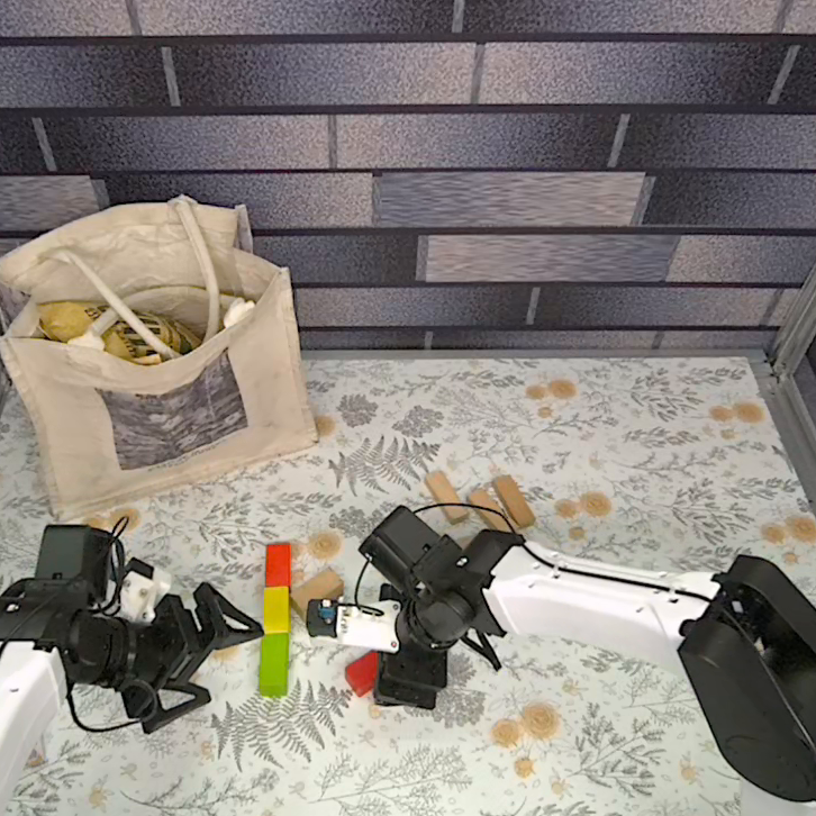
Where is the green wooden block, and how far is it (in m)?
(274, 652), 0.922 m
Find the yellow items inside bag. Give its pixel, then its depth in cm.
(57, 322), 92.4 cm
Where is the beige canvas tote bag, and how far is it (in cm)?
(144, 345), 91.5 cm
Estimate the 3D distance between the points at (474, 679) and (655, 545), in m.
0.302
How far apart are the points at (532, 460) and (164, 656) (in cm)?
59.4
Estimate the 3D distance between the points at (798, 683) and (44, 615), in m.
0.511
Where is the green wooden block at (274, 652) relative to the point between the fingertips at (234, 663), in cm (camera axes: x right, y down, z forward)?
2.9, 2.0, 11.4
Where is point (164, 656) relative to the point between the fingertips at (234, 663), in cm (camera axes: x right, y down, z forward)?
-4.9, -3.1, -8.6
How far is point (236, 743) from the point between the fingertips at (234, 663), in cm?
12.3
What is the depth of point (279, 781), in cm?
84.8
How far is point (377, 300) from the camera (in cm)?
120.4
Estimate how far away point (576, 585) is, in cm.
59.7
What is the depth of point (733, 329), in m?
1.249
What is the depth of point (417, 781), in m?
0.849
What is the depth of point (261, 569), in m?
0.993
